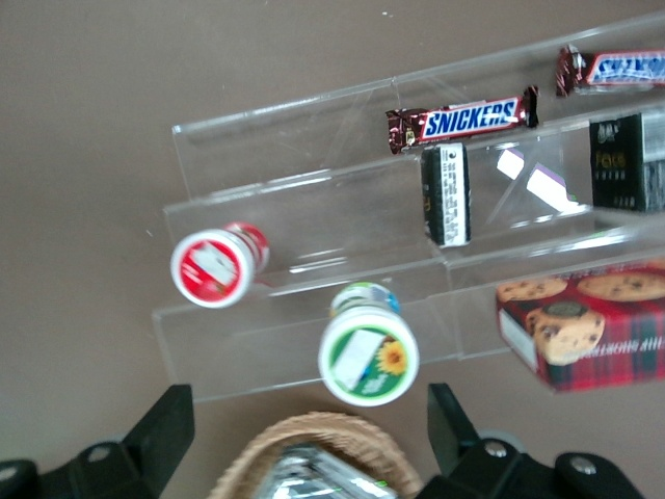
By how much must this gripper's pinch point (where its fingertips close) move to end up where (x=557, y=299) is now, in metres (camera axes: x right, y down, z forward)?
(0.148, -0.022, 0.094)

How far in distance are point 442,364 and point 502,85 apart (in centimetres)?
31.0

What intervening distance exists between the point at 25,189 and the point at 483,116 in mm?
499

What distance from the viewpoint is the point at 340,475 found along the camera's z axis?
1.347ft

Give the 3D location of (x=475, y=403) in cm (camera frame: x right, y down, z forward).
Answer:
(16.2, 18.1, 46.9)

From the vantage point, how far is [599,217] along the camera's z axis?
13.50 inches

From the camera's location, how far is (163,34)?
0.416 metres

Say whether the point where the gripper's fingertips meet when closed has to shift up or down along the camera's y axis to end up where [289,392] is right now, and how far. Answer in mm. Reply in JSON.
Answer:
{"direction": "down", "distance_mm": 116}

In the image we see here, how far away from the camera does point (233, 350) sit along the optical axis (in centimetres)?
32.3

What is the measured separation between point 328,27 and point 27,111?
0.341m

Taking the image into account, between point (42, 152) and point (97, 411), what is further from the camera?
point (97, 411)

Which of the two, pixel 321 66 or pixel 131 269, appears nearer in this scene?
pixel 321 66

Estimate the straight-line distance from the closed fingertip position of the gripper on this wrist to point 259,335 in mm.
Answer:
177

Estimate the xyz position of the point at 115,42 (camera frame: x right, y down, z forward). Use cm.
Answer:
(-23.4, -22.0, 41.9)

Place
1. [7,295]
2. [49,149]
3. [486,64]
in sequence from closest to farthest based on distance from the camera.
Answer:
[486,64] → [49,149] → [7,295]

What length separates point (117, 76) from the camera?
0.425 meters

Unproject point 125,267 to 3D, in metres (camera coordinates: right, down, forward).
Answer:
(-0.245, 0.020, 0.459)

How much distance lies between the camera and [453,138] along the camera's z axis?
1.240ft

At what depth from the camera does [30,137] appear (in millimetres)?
440

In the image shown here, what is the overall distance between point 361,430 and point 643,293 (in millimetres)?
317

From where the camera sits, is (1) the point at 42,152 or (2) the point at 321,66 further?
(1) the point at 42,152

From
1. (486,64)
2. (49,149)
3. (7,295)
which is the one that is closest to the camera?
(486,64)

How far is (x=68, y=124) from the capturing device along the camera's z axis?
43.6 cm

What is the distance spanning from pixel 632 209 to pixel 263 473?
430 millimetres

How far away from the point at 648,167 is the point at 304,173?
0.298 metres

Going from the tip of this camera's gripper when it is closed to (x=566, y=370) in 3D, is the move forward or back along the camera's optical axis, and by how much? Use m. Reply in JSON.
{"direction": "forward", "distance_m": 0.065}

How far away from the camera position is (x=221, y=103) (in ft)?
1.395
